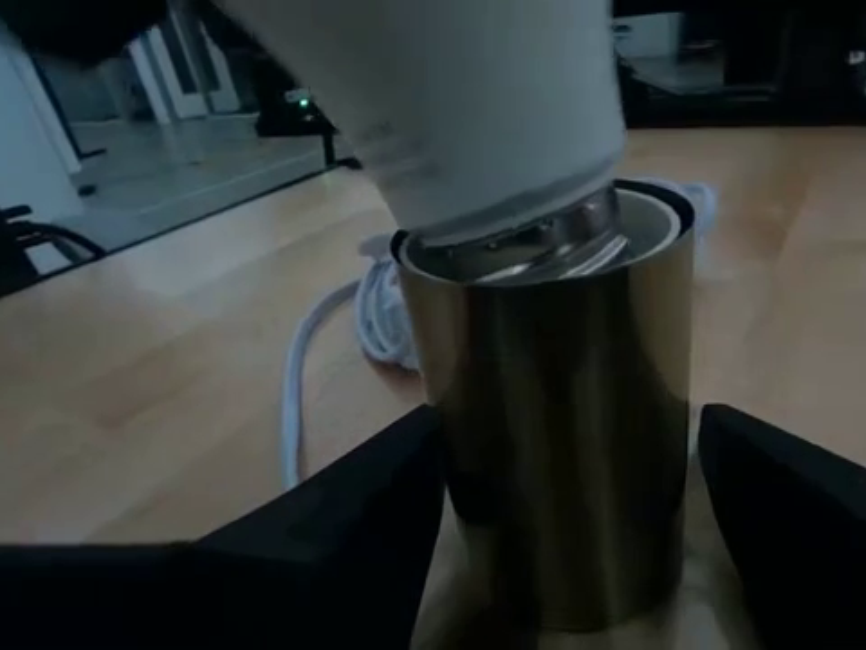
Q: How far must the fingertips go to be at the cylinder seen at (558, 434)? Report lengths in centimeters. Round it. Return JSON.
A: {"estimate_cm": 3}
